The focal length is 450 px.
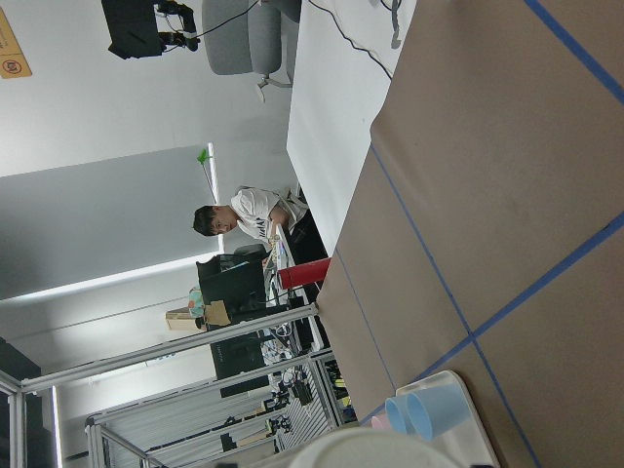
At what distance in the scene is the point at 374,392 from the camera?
115.9 cm

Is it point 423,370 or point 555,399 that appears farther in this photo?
point 423,370

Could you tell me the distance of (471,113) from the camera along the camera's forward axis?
0.568m

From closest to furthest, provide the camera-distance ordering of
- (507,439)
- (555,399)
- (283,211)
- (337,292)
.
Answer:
(555,399) → (507,439) → (337,292) → (283,211)

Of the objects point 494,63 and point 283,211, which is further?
point 283,211

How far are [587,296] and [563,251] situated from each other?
0.052 metres

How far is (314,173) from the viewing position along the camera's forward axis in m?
1.567

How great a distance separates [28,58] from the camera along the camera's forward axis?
2.441m

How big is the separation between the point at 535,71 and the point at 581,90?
60 millimetres

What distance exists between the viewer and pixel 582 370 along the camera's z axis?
0.486 meters

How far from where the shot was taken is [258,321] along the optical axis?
144.2 centimetres

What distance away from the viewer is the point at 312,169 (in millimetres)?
1583

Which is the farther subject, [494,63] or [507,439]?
[507,439]

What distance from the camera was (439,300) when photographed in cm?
74.6

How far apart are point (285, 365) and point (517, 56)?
5.817 feet

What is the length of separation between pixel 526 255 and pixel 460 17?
0.983ft

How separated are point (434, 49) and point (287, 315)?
1.034 m

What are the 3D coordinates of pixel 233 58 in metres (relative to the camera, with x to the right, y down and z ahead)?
(-0.457, -1.002, 2.586)

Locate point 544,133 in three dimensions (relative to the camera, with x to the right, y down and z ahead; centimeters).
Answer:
(24.0, -10.3, 46.7)

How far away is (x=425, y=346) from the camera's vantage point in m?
0.829

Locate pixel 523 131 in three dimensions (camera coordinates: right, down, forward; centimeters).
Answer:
(23.0, -11.1, 49.4)

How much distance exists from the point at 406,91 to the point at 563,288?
1.231 ft

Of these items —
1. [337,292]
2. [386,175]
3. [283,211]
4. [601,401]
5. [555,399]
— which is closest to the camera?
[601,401]
